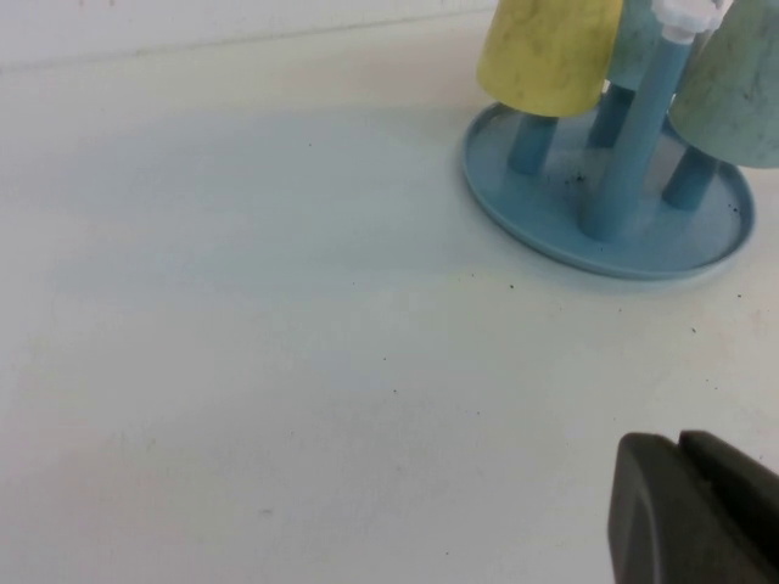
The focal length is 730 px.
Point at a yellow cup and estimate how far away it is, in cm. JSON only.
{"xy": [548, 48], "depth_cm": 39.8}
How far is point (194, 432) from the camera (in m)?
0.33
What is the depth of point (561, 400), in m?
0.36
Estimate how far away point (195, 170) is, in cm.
45.9
